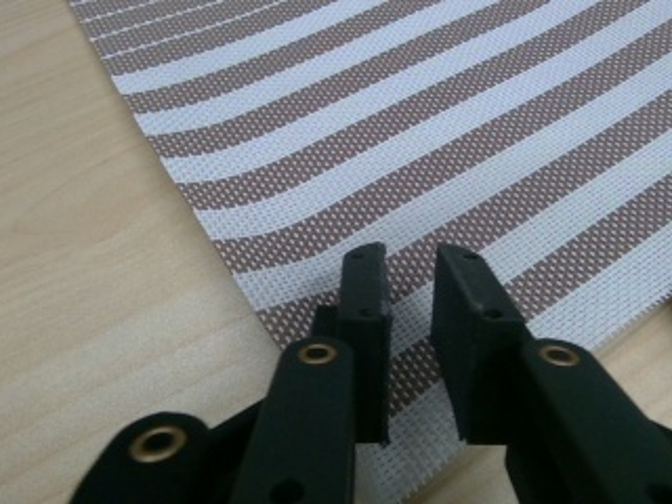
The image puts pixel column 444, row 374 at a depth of 8.5 centimetres.
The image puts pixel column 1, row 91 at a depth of 16.5 centimetres.
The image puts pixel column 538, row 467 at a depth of 6.1 centimetres.
